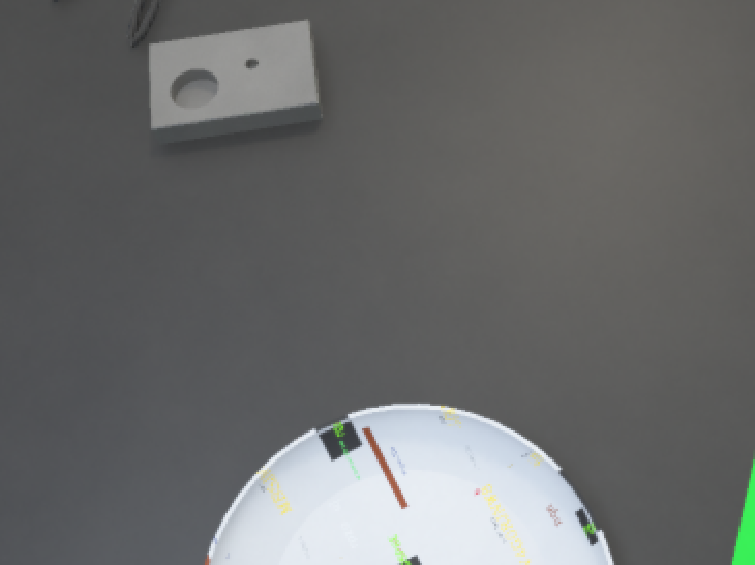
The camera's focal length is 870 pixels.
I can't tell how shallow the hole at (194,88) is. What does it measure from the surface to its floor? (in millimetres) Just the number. 7
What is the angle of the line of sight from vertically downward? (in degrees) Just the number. 27
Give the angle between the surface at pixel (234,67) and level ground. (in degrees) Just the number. 1
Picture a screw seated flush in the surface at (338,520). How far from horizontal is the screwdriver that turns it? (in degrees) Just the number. 90
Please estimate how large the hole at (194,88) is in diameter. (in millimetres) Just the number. 20
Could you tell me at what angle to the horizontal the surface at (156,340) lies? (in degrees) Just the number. 0
